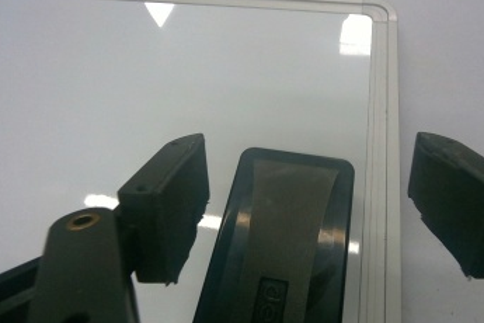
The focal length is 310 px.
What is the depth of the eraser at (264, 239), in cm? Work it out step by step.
True size ≈ 5.0 cm
Edge pixels: (218, 235), (346, 247)
Size in pixels = √((346 - 218)² + (247 - 235)²) = 129 px
Depth = focal length × true size / size in pixels = 310 × 5.0 / 129 = 12.0 cm
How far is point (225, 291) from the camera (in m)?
0.109
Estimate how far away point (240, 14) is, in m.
0.231
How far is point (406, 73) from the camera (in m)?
0.206
